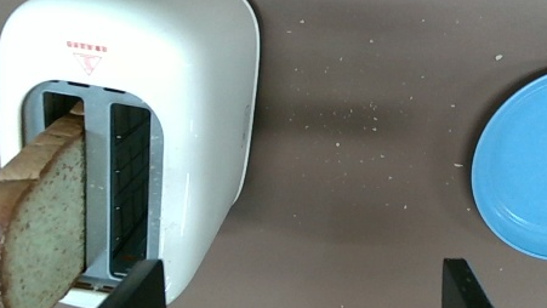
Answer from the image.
What's the camera depth reading for the toaster @ column 157, row 55?
10.5 inches
Is the toaster @ column 157, row 55 located at the right of the gripper, in this picture?
No
What's the distance from my viewpoint to the bread @ column 22, row 252?
9.7 inches
